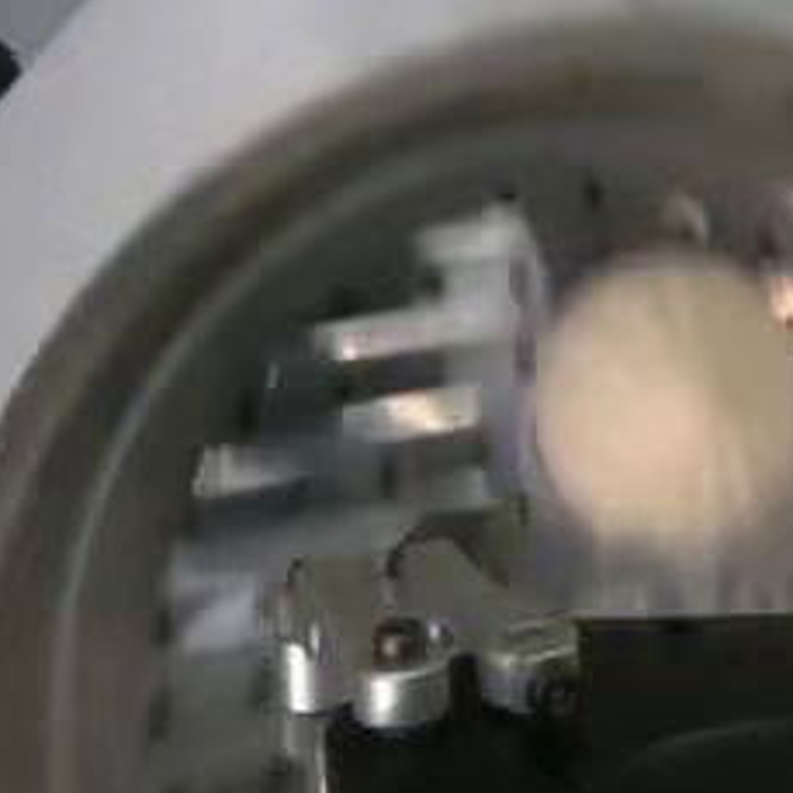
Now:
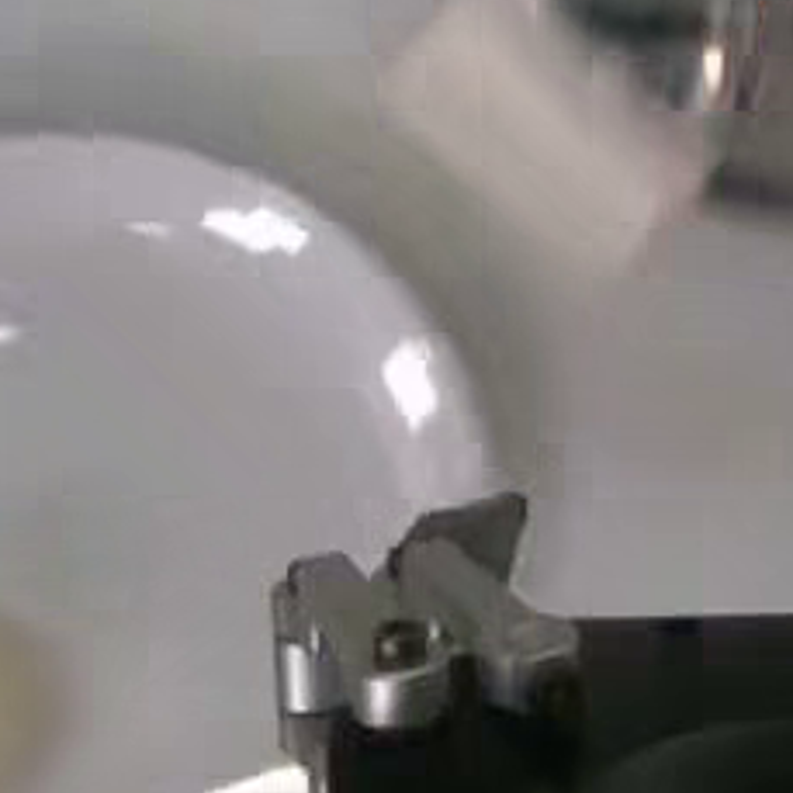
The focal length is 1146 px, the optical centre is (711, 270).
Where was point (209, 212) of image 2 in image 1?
out of view
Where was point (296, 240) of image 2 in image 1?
out of view
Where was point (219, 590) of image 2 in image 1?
out of view
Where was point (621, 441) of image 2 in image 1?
out of view
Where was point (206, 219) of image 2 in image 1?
out of view
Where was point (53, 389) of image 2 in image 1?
out of view
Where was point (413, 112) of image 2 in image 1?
out of view
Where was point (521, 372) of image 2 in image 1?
out of view
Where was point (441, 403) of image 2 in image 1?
out of view
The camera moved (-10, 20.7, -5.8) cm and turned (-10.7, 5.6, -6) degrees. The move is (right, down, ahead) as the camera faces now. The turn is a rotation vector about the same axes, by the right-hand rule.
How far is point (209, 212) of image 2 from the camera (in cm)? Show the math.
Match in image 1: out of view, so can't triangulate
Depth ≈ 43.4 cm
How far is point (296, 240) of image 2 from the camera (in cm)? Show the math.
Match in image 1: out of view, so can't triangulate
Depth ≈ 44.3 cm
